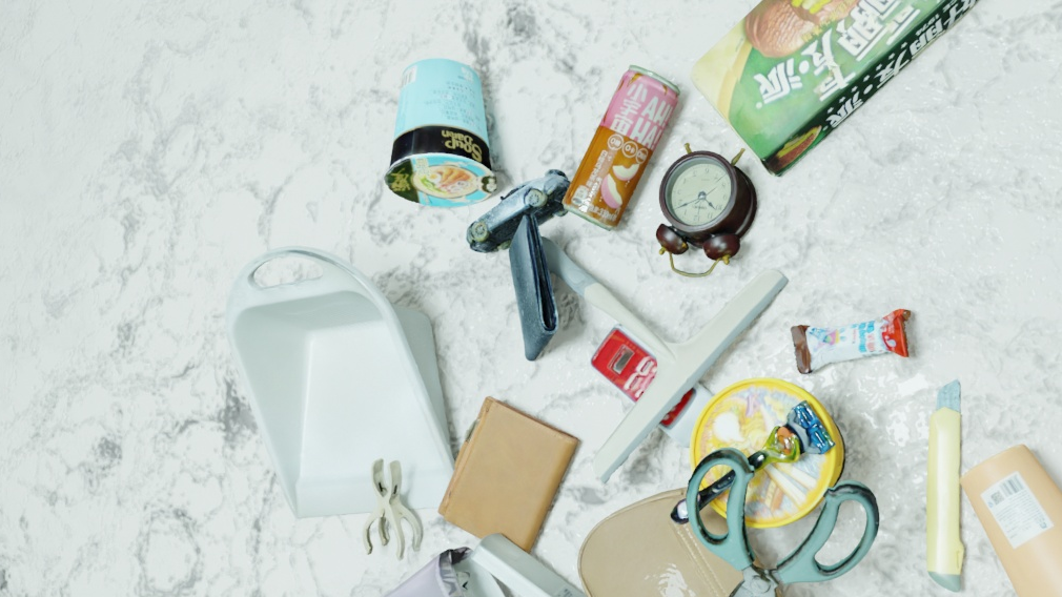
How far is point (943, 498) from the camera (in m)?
0.789
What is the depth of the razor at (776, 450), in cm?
74.3
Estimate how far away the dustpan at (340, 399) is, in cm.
96.9
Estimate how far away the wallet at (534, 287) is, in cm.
92.4
